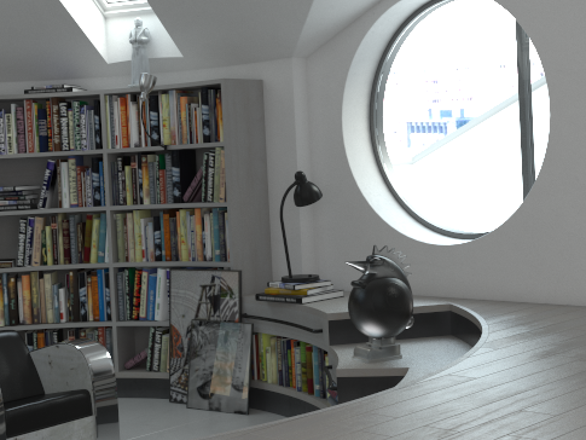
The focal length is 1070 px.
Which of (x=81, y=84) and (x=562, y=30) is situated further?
(x=81, y=84)

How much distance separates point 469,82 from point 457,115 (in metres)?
1.18

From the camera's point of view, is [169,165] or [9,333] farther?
[169,165]

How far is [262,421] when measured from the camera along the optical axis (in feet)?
20.8

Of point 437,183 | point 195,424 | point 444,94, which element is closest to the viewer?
point 195,424

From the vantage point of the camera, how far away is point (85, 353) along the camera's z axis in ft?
17.5

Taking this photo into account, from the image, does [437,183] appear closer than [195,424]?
No

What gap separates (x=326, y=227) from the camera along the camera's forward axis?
677 cm

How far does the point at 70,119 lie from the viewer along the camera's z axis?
717 cm

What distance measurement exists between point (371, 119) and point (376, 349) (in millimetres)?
2020

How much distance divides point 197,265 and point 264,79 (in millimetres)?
1272

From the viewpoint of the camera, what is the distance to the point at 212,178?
680 cm

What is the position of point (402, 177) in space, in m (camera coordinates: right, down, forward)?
(2.72, -1.07, 26.48)

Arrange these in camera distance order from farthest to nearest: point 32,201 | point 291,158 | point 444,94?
point 444,94
point 32,201
point 291,158

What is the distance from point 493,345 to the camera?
4539 millimetres

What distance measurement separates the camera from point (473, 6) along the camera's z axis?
118ft

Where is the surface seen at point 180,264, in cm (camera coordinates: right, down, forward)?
(-73, 28, 696)

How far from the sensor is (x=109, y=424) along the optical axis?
17.6ft

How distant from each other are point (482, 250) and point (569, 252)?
544 mm

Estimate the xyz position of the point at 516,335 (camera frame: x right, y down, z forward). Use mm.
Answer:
(990, 510, 4750)

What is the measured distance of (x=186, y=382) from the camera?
271 inches

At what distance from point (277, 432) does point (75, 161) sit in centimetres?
434

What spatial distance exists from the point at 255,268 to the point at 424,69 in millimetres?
30356
